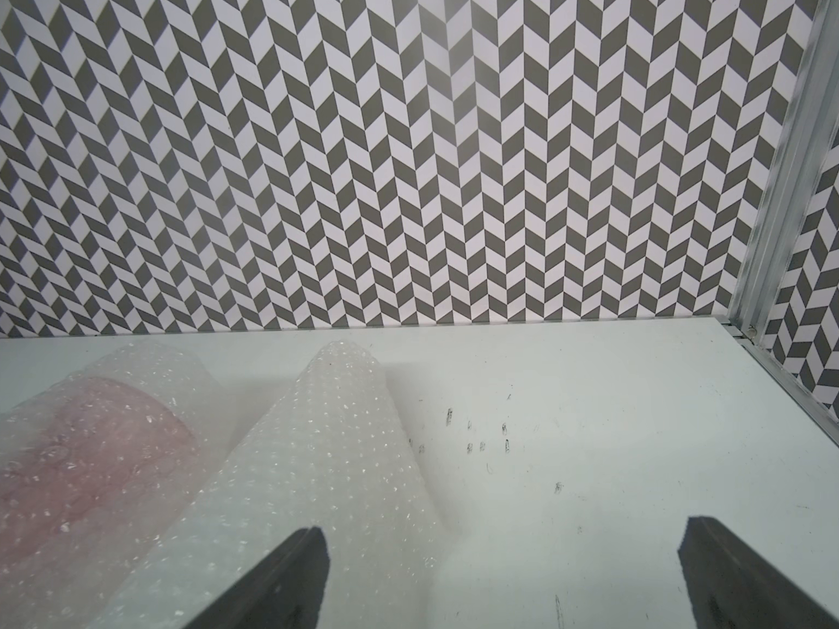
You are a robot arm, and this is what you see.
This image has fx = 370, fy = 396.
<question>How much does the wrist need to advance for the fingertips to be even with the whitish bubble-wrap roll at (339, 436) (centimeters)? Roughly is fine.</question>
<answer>11 centimeters</answer>
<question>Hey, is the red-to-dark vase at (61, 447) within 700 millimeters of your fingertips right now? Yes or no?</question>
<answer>yes</answer>
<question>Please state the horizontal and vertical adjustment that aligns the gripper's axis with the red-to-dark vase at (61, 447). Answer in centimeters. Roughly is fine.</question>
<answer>26 centimeters left / 8 centimeters down</answer>
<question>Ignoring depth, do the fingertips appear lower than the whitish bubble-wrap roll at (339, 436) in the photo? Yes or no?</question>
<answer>yes</answer>
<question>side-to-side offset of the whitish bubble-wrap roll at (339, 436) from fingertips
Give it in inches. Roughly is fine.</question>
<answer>3 inches left</answer>
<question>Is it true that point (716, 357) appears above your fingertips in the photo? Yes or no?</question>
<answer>yes</answer>
